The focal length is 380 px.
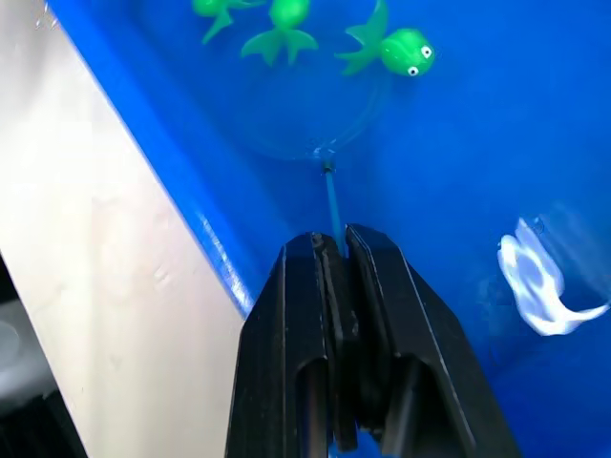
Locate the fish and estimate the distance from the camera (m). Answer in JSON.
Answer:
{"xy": [398, 49], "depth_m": 0.141}

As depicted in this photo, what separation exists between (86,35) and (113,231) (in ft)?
0.355

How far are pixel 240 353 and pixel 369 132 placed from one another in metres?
0.115

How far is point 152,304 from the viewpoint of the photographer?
0.193 metres

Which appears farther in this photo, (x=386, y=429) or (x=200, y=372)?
(x=200, y=372)

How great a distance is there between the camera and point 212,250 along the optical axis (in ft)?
0.325

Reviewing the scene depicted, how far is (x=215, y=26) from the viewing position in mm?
165

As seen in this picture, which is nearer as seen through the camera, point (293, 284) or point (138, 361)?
point (293, 284)

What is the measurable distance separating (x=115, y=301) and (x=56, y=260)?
48 mm

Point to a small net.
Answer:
(330,192)

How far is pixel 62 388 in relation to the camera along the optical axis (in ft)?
0.671

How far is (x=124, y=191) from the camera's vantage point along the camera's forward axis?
204 millimetres

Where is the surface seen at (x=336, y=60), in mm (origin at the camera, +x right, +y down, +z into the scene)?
(13, -68, 153)

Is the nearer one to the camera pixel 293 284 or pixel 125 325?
pixel 293 284

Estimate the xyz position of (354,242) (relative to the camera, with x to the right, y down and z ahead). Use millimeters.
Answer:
(10, 3, 78)

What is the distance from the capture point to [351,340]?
6.1cm

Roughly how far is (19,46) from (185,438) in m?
0.258

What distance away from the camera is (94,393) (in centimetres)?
19.8

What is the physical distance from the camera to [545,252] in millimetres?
135
